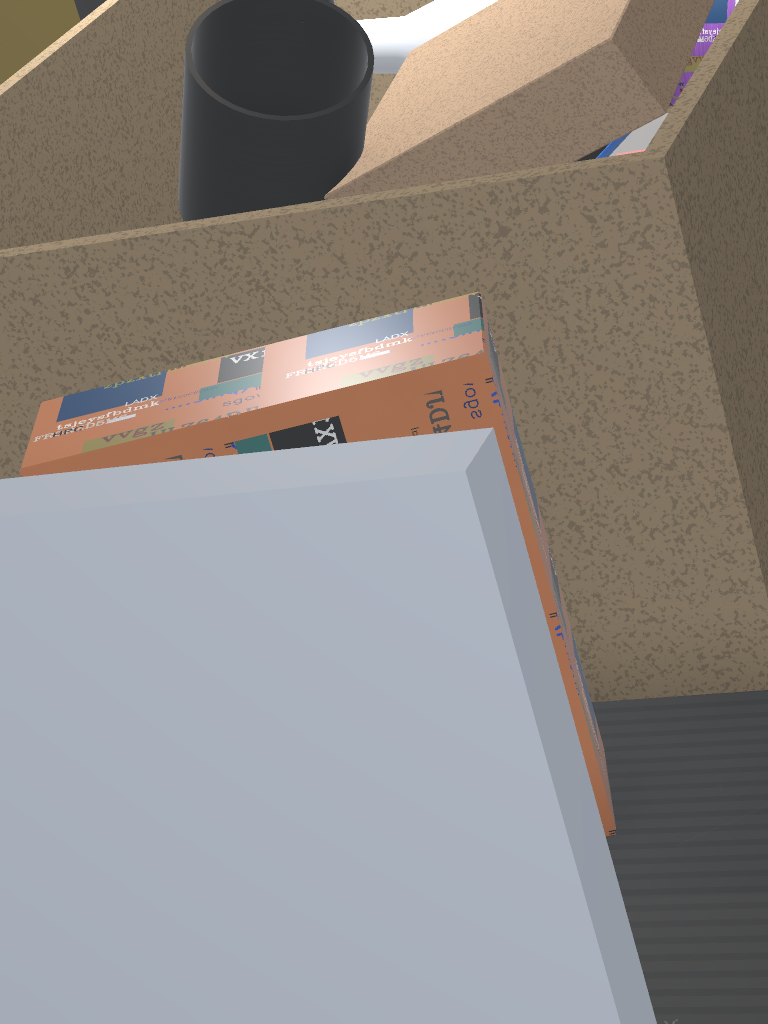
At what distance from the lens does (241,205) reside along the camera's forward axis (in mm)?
1303

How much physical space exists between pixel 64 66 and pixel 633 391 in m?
0.481

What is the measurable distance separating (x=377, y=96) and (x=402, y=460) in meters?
1.086

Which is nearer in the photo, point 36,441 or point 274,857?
point 274,857

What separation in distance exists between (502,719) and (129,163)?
0.881m

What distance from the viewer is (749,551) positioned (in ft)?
3.310

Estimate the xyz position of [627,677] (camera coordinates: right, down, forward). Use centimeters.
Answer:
(9.6, 6.5, 105.3)

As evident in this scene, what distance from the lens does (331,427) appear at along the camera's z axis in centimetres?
90.4

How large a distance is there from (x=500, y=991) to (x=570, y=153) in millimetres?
695

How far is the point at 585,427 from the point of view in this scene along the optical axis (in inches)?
39.57

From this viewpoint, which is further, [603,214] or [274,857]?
[603,214]

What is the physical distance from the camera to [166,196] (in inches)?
57.01

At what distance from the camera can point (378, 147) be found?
1.310 metres

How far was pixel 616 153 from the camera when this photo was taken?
59.44 inches

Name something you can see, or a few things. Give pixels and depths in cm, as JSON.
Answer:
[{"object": "mug", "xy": [271, 79], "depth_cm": 135.3}]

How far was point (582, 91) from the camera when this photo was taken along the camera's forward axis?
4.020 feet

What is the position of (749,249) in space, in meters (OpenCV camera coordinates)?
(0.142, -0.102, 1.040)

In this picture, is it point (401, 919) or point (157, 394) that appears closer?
point (401, 919)
